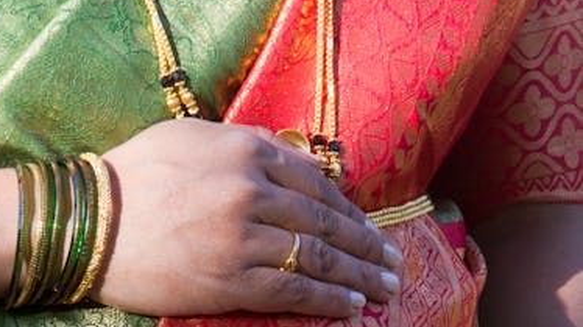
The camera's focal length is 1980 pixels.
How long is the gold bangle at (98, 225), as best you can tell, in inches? About 2.6 in
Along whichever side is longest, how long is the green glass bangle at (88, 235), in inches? About 2.5 in
